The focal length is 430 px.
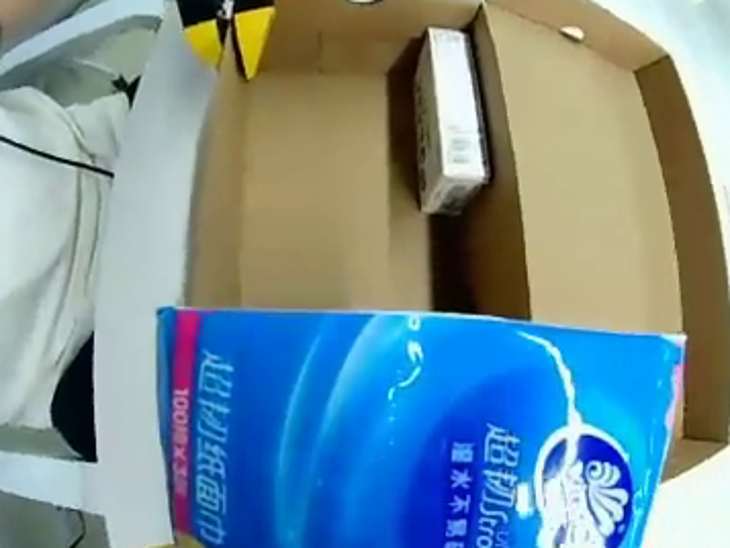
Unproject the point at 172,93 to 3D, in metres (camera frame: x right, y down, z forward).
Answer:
(-0.152, -0.152, 0.301)

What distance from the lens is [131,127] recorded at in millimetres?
292

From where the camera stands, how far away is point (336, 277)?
0.904 ft

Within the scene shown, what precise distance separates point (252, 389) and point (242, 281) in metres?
0.22

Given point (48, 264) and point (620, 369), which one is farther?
point (48, 264)

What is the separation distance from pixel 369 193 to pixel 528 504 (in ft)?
0.84

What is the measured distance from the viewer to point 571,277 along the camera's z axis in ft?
0.67

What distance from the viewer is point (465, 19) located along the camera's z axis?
247 millimetres

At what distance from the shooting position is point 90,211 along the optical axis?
335mm

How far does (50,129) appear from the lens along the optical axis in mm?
318

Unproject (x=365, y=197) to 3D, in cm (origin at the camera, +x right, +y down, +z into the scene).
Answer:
(0.0, -5.2, 29.0)

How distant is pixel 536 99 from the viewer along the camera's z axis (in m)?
0.22

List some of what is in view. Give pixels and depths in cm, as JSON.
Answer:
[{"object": "shoe box", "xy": [551, 207], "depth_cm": 20.8}]

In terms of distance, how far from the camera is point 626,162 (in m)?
0.24

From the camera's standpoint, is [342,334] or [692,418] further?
[692,418]

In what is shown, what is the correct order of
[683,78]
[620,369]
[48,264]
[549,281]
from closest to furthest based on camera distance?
[620,369]
[549,281]
[48,264]
[683,78]

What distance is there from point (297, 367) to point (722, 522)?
0.48m

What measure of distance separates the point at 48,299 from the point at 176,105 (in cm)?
19.5
